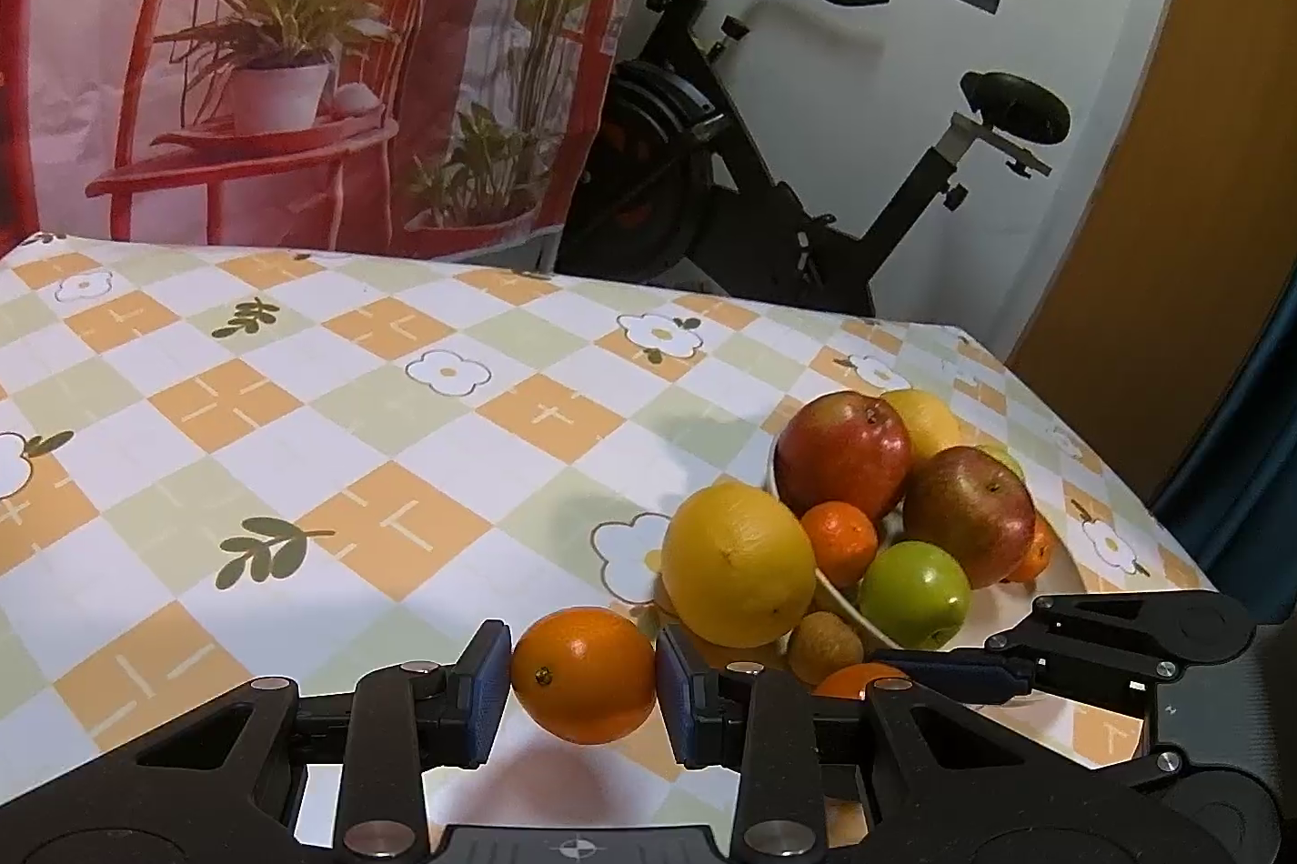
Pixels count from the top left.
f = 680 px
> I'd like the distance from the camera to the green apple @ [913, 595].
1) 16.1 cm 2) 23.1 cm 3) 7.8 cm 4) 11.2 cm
2
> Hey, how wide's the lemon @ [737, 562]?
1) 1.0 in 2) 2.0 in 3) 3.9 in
2
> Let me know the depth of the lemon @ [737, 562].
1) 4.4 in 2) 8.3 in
2
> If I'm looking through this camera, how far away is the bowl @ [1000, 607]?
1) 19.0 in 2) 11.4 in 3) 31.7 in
2
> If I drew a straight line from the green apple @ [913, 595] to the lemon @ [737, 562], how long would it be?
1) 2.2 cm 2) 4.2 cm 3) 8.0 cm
3
